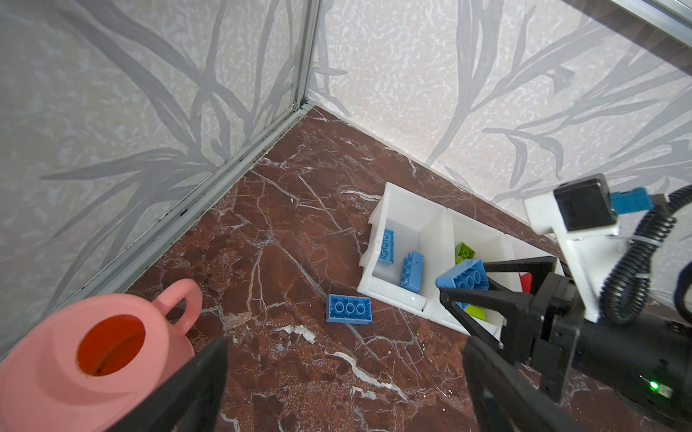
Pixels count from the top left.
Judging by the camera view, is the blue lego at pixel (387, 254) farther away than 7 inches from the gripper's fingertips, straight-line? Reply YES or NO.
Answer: YES
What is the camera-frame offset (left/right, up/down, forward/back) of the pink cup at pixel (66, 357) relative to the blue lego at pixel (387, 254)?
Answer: left 10.7 inches; down 1.1 inches; back 10.3 inches
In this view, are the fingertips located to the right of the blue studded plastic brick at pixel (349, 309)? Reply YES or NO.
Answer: NO
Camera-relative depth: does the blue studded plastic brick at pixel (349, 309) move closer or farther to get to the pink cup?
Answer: closer
